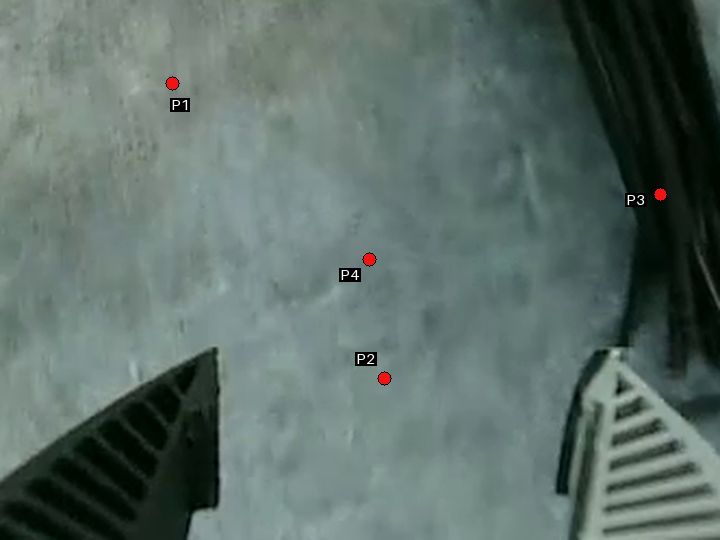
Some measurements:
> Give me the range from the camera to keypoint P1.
226 mm
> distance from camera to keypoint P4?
226 mm
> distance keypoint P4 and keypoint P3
64 mm
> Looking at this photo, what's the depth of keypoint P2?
228 mm
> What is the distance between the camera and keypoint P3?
216 mm
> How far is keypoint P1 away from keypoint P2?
85 mm
